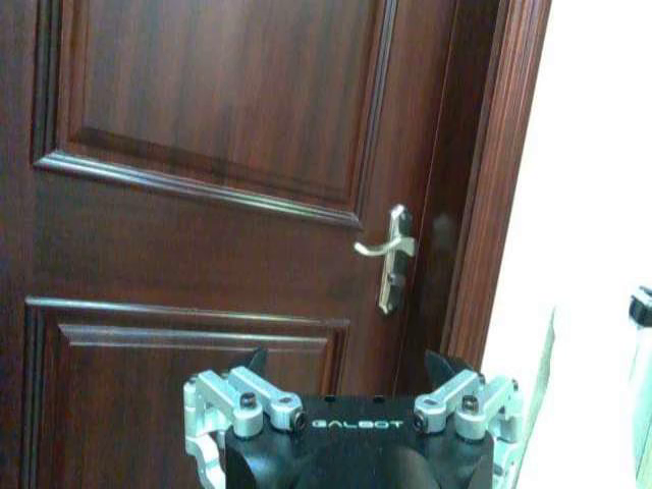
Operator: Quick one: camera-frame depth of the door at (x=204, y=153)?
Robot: ~444 mm
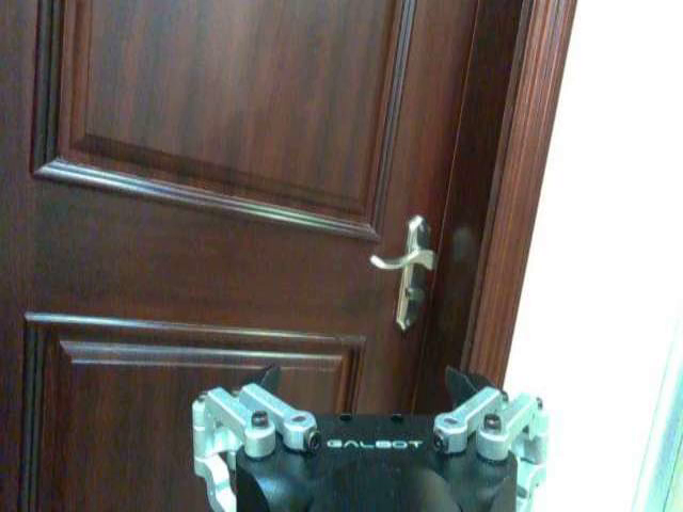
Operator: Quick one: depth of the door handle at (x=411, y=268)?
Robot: ~555 mm
